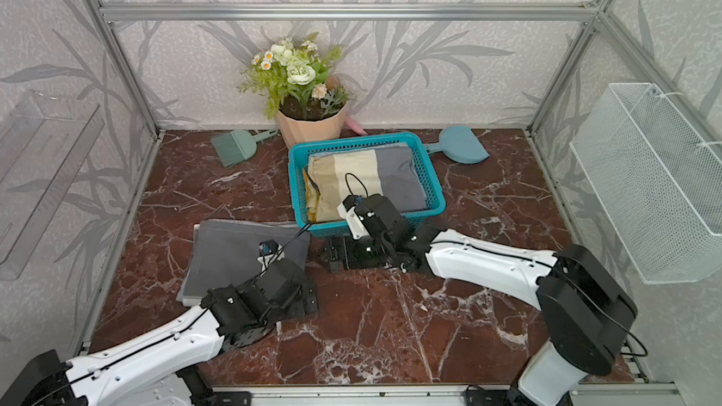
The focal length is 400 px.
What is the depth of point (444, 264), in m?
0.59
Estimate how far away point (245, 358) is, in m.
0.82
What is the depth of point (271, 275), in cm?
62.9
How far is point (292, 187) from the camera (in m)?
0.96
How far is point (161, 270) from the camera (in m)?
0.94
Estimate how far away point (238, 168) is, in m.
1.14
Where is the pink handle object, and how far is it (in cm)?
(350, 121), 123.5 cm
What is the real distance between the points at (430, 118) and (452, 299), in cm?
57.6
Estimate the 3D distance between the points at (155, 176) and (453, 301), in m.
0.84
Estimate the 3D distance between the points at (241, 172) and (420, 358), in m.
0.65
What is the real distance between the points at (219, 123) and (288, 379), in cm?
77.5
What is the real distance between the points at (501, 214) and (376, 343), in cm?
47.3
